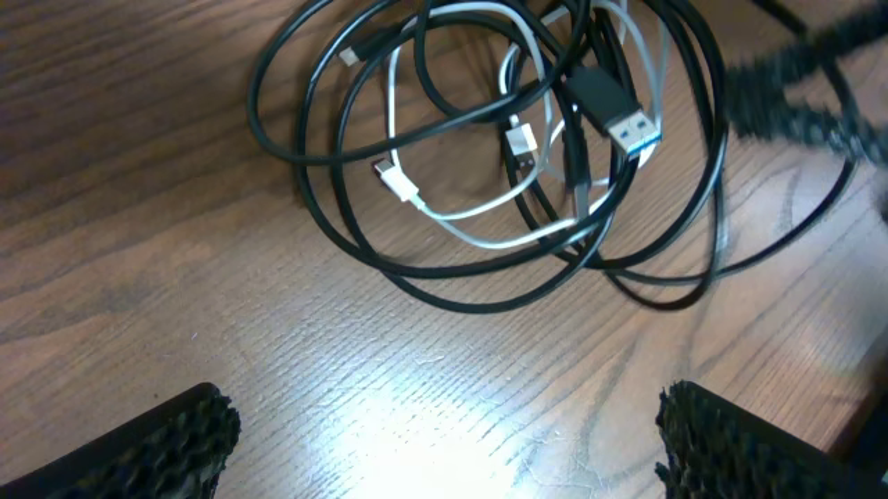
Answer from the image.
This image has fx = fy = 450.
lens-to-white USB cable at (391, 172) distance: 8.5 inches
